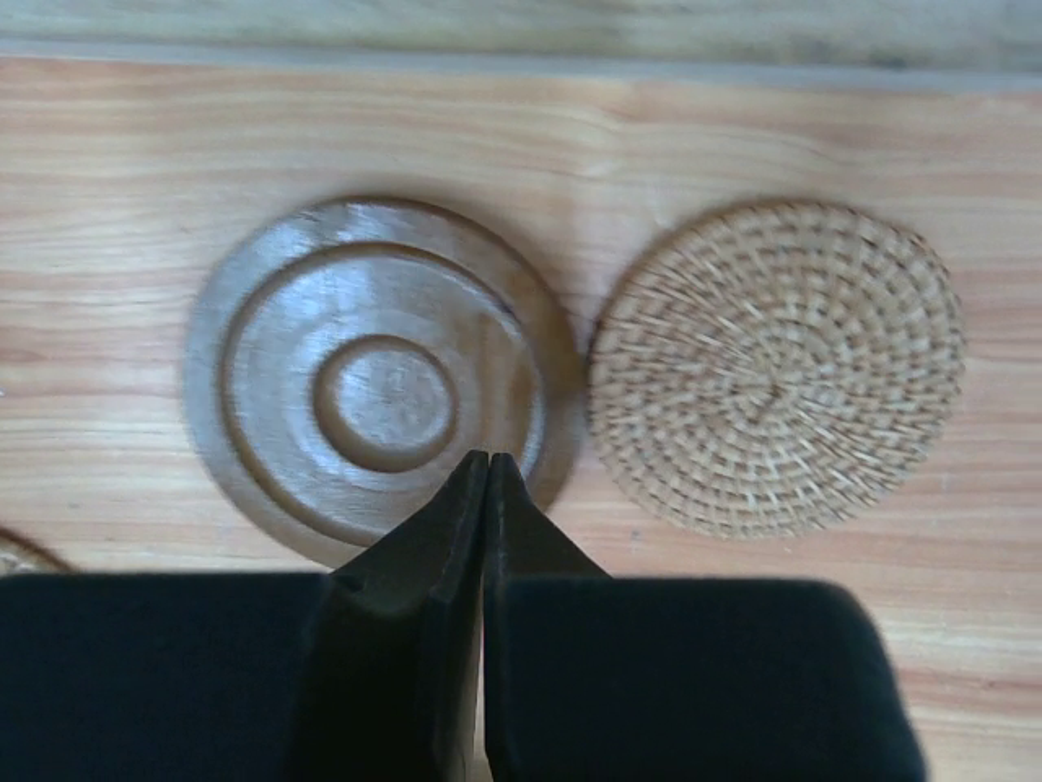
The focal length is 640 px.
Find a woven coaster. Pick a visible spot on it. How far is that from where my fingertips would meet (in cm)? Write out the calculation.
Where the fingertips would meet: at (488, 470), depth ≈ 14.9 cm
Woven coaster: at (775, 357), depth ≈ 16.7 cm
Forward = object depth − fingertip depth = 16.7 − 14.9 = 1.8 cm
Right of the fingertips ≈ 7.5 cm
Down from the fingertips ≈ -2.7 cm
Straight-line distance = √(forward² + right² + down²) = √(1.8² + 7.5² + (-2.7)²) = 8.2 cm
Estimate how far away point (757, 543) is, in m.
0.194
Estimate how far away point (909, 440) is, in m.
0.174
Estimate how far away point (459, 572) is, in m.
0.079
